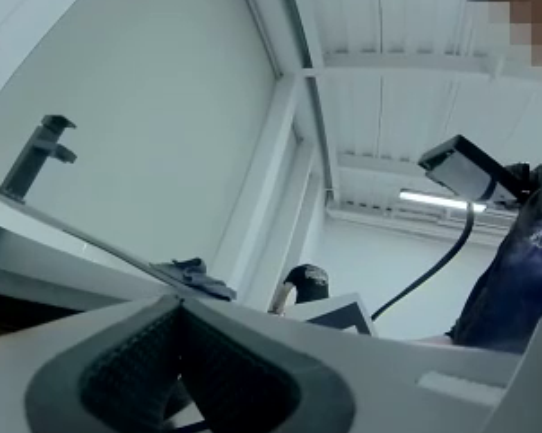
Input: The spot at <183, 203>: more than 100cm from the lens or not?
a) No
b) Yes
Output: b)
